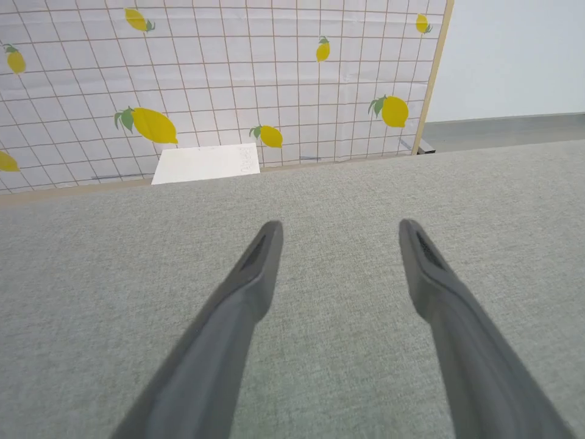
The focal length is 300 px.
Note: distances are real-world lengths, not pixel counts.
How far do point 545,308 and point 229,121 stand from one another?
666 millimetres

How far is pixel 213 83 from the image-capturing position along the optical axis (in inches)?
24.72

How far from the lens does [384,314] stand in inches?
5.85

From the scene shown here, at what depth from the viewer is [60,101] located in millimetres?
611

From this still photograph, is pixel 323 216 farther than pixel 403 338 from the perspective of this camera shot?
Yes

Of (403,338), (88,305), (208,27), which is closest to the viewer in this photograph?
(403,338)

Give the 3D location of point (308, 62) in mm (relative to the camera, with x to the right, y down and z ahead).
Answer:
(34, -335, 624)

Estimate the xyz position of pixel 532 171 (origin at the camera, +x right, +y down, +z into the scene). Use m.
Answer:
(0.222, -0.045, 0.249)

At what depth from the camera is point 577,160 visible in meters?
0.265

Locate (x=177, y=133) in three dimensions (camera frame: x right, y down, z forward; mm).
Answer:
(-254, -192, 687)

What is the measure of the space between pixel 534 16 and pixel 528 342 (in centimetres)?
109.7

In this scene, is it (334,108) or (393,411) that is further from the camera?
(334,108)

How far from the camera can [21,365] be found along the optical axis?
0.144 meters

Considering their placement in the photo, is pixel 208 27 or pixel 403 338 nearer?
pixel 403 338

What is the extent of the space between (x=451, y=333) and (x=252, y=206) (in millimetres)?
176

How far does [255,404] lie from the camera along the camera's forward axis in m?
0.124

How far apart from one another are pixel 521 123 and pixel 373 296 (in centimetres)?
123.8

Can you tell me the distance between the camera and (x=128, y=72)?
1.953ft

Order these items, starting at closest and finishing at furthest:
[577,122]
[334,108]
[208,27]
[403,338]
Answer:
1. [403,338]
2. [208,27]
3. [334,108]
4. [577,122]

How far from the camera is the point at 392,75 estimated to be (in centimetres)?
66.4

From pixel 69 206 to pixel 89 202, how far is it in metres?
0.015

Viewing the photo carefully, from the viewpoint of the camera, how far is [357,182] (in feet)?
0.800

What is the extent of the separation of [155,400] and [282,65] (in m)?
0.670
